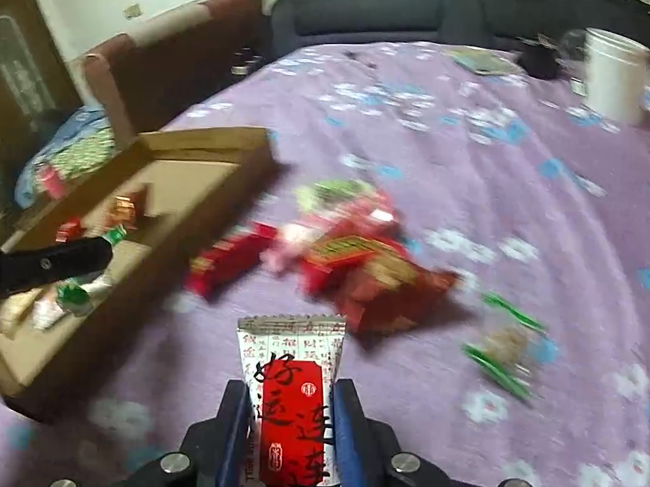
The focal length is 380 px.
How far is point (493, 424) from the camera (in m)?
0.149
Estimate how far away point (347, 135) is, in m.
0.354
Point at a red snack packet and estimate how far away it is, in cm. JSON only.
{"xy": [233, 254], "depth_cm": 25.0}
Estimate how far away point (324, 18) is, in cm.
128.4
